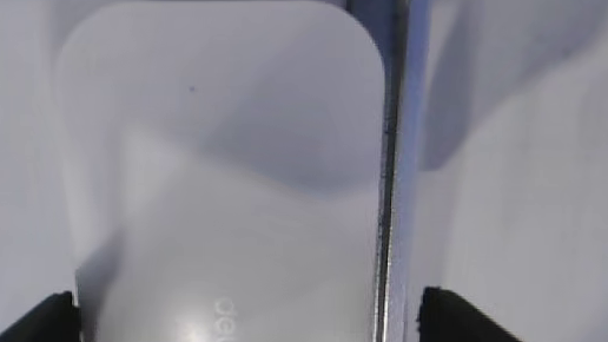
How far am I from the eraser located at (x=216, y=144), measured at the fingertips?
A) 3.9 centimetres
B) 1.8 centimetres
A

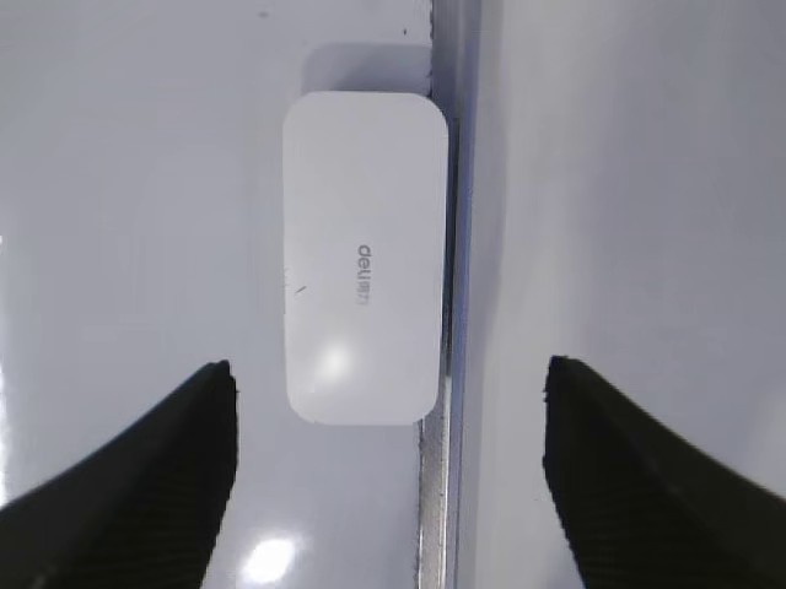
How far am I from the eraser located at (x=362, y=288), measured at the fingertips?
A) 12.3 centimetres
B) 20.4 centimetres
A

